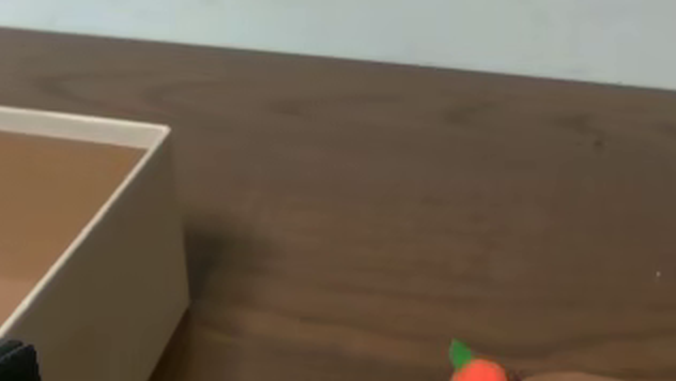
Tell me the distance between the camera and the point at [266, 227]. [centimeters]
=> 40.4
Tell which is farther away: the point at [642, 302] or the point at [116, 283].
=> point at [642, 302]
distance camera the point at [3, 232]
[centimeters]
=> 33.7
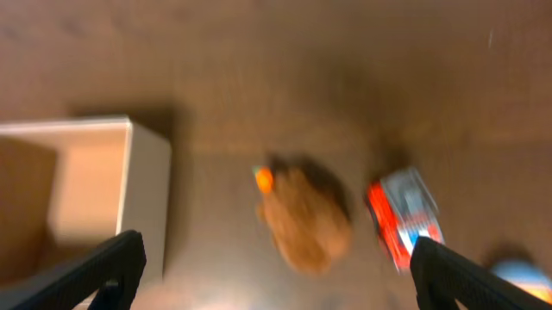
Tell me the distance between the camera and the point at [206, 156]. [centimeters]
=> 39.0
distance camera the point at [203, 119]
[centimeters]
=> 40.1
